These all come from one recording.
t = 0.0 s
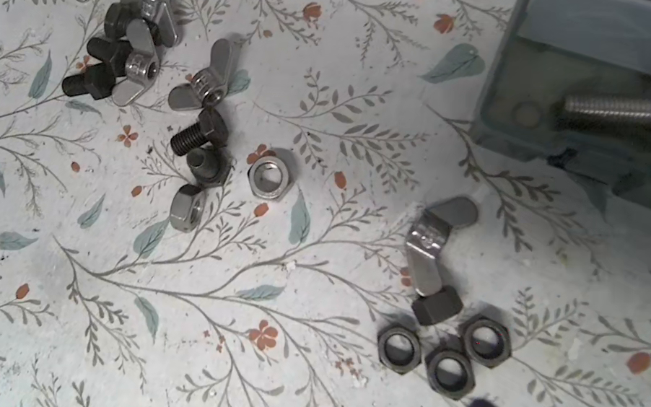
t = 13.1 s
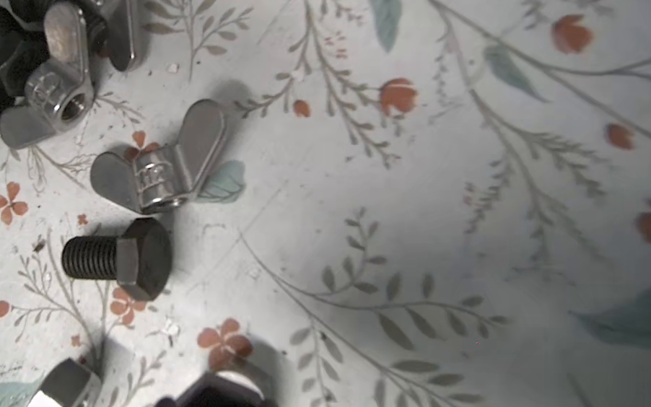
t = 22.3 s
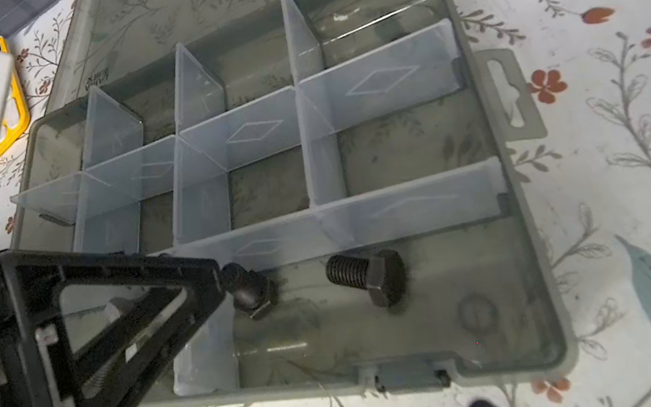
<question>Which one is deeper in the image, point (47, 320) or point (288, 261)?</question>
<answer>point (288, 261)</answer>
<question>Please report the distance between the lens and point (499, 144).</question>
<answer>20 centimeters</answer>
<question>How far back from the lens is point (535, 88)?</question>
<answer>26 centimeters</answer>
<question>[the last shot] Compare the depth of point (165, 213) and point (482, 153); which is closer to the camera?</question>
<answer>point (482, 153)</answer>
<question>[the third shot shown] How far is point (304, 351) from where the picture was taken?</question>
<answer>26 centimeters</answer>
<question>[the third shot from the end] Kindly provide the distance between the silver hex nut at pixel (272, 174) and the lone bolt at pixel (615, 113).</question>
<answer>17 centimeters</answer>
